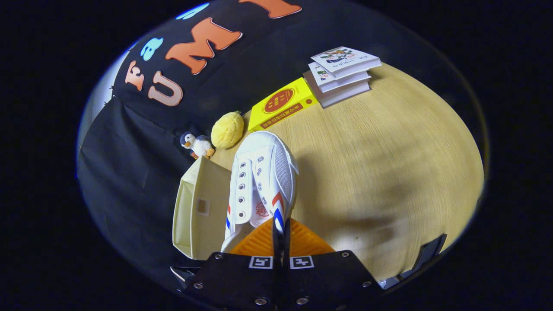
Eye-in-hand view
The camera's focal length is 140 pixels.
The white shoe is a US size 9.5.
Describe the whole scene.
A fisheye view shows a light wooden surface with a white sneaker in front of a gripper. Around it are a pale open box, a small plush toy, a round yellow object, a bright yellow box-like item and a stack of white items. Behind them is a black cloth with large orange and blue letters.

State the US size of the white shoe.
US size 9.5

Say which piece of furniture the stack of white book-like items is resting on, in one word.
Table

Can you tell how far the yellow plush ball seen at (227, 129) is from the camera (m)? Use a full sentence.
The camera sees the yellow plush ball seen at (227, 129) at a depth of 0.531 metres.

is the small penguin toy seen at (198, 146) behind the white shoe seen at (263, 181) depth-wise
Yes

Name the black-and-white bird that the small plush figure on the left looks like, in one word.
Penguin

